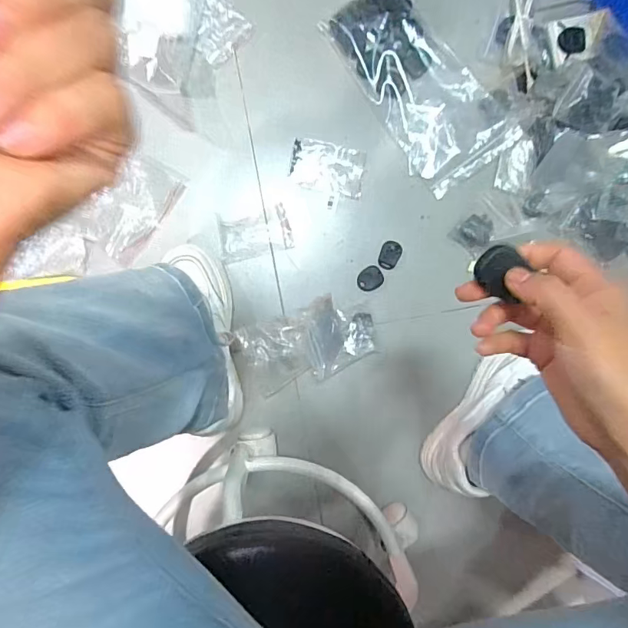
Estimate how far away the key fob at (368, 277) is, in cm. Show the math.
Edges: (356, 279), (384, 279)
Actual size ≈ 3.9 cm
Size in pixels = 384 − 356 = 28 px
Focal length ≈ 450 px
Depth = focal length × actual size / size in pixels = 450 × 3.9 / 28 = 62.7 cm
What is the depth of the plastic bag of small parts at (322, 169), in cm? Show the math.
Edges: (290, 162), (364, 174)
Actual size ≈ 10.6 cm
Size in pixels = √((364 − 290)² + (174 − 162)²) = 75 px
Depth = focal length × actual size / size in pixels = 450 × 10.6 / 75 = 63.6 cm
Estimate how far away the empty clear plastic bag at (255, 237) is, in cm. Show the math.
Edges: (219, 242), (290, 223)
Actual size ≈ 10.2 cm
Size in pixels = √((290 − 219)² + (242 − 223)²) = 73 px
Depth = focal length × actual size / size in pixels = 450 × 10.2 / 73 = 62.9 cm
